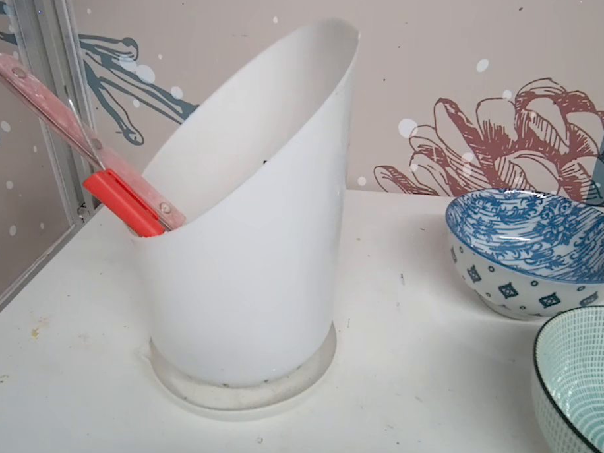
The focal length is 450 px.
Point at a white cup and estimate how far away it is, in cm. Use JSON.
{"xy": [252, 128], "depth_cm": 26.0}
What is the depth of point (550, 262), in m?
0.335
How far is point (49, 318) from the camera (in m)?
0.317
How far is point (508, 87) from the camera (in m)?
0.430
